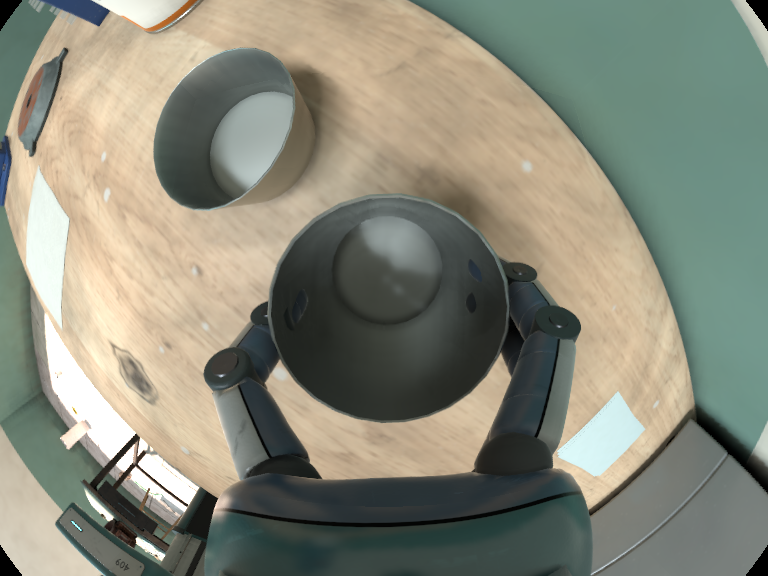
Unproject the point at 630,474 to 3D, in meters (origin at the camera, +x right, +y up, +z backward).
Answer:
(0.443, -0.335, -0.276)

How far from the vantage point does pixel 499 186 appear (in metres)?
0.177

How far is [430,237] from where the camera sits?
0.167 metres

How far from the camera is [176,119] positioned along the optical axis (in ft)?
0.407

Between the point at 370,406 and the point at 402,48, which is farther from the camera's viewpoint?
the point at 402,48

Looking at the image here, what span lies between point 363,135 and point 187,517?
816mm

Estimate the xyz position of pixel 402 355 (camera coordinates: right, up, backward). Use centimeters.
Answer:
(1.0, -3.5, -14.1)

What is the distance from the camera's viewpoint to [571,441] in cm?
23.9

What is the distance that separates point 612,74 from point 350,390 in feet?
0.725

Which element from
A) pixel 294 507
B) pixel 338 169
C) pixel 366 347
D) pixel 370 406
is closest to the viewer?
pixel 294 507

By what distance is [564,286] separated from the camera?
0.638ft

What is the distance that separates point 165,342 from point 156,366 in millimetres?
43

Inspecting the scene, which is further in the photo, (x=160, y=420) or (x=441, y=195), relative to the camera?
(x=160, y=420)

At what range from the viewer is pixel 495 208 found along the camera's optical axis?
18.1 centimetres

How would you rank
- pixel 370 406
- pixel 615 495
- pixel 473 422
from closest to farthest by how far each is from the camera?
pixel 370 406
pixel 473 422
pixel 615 495

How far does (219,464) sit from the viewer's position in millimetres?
259

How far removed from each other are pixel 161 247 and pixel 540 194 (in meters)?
0.318

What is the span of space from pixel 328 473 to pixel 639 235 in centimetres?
39.6

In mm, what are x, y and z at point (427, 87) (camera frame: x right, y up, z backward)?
(31, 142, -160)

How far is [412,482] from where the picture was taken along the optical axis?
0.040 meters

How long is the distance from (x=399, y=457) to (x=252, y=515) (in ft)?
0.825

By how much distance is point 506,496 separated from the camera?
1.21 inches
